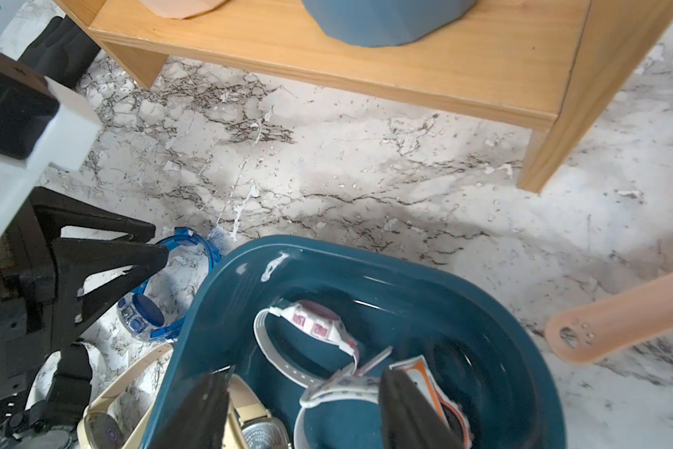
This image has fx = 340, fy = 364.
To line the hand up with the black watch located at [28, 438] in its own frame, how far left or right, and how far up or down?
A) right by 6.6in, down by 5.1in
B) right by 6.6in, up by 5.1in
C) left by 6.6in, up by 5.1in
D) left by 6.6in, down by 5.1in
D) left by 6.6in, down by 5.1in
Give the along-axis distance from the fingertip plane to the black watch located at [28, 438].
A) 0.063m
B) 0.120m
A) 0.063m
